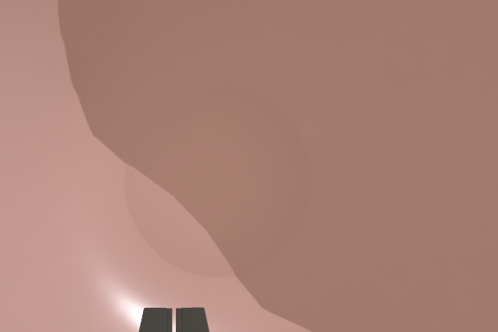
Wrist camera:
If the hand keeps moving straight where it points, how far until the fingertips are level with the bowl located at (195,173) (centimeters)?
About 4.1 centimeters

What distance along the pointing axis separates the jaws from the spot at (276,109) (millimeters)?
About 49 millimeters

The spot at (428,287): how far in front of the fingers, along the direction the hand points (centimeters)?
About 2.0 centimeters

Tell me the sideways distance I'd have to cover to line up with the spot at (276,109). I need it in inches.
Right by 1.2 inches

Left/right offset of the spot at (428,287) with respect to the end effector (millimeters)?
Right by 68 millimeters

